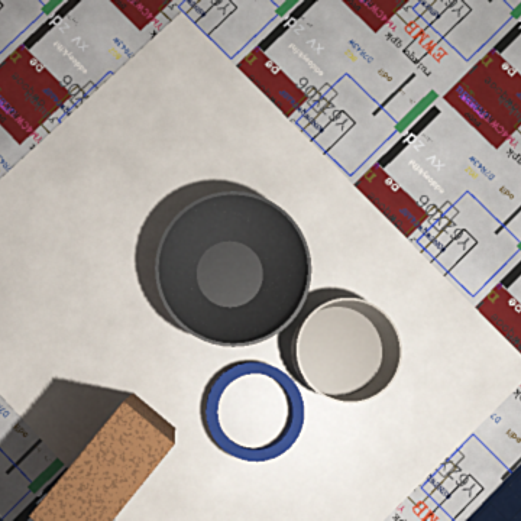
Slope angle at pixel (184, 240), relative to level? 54°.
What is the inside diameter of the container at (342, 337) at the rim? 98 millimeters.
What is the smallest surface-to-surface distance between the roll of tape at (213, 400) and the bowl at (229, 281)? 29 millimeters.
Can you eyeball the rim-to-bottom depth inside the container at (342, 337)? 63 millimeters.
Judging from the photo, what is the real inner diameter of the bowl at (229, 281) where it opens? 147 millimeters.
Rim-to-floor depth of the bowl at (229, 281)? 62 millimeters.
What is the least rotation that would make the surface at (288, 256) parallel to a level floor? 57°.
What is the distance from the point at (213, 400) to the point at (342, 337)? 149 millimeters.
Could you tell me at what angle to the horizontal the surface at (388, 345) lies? 87°.
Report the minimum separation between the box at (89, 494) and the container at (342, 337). 134 millimeters.
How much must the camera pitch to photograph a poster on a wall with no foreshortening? 82°.
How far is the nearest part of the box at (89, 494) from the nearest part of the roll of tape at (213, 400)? 33 millimeters.
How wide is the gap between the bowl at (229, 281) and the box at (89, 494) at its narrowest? 82 millimeters.
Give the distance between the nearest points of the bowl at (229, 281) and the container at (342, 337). 9 millimeters.
